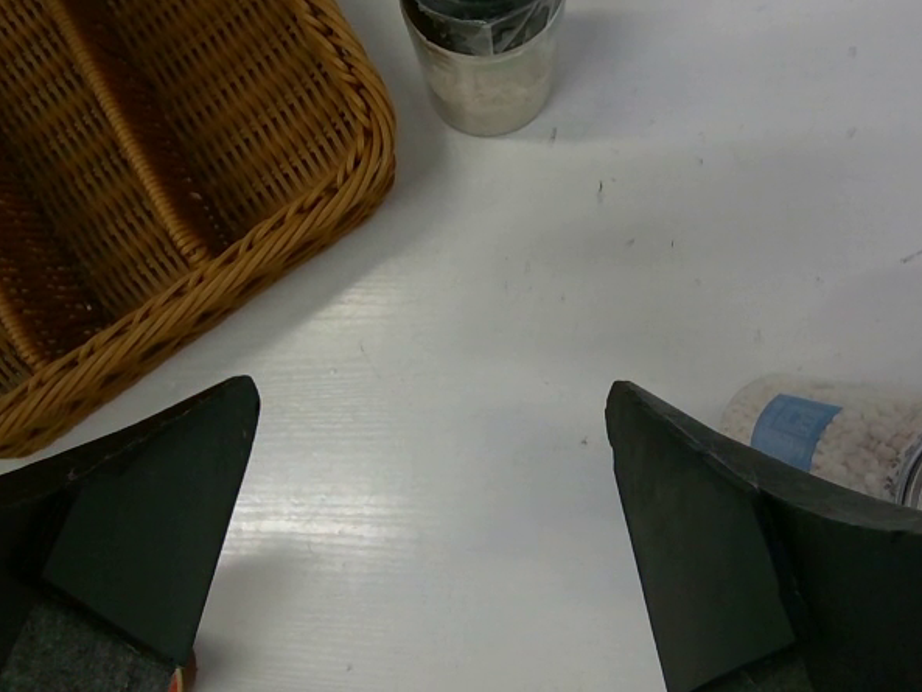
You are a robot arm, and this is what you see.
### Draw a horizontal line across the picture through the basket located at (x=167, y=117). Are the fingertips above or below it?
below

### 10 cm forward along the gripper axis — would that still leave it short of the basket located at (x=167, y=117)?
yes

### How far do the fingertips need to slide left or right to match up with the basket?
left: 14.3 cm

